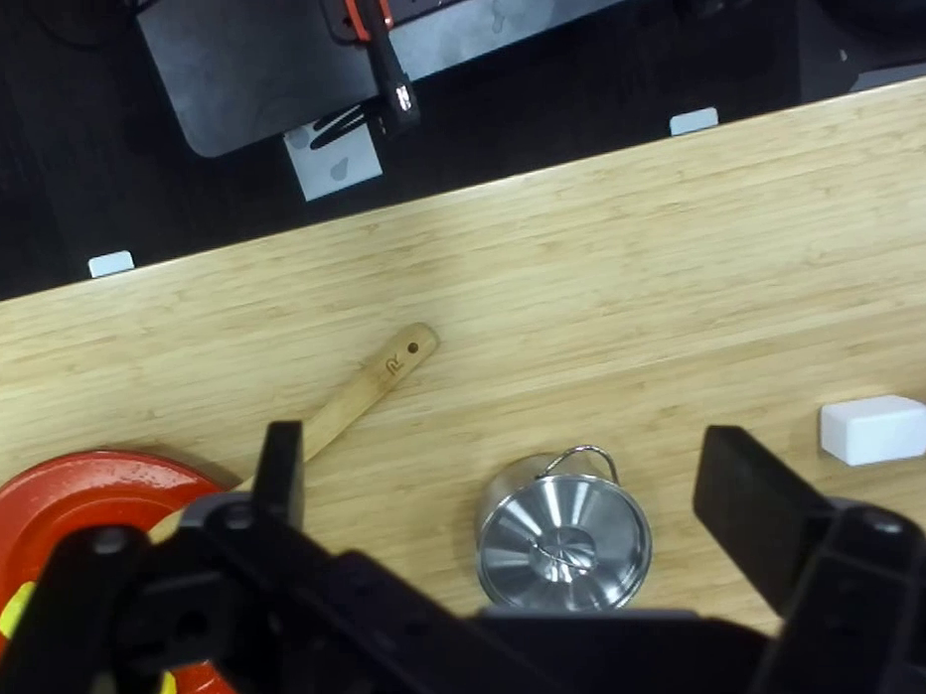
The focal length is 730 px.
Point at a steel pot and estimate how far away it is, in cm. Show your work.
Pixel: (562, 524)
Edge pixels: (476, 528), (649, 528)
Size in the image = 649 − 476 = 173 px
Real size ≈ 11.9 cm
Depth = focal length × real size / size in the image = 730 × 11.9 / 173 = 50.2 cm
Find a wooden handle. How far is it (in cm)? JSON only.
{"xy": [407, 348], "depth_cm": 51.4}
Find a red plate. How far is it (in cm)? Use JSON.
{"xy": [89, 487], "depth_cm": 53.7}
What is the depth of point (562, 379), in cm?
53.1
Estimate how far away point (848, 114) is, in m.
0.48
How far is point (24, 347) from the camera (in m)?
0.53
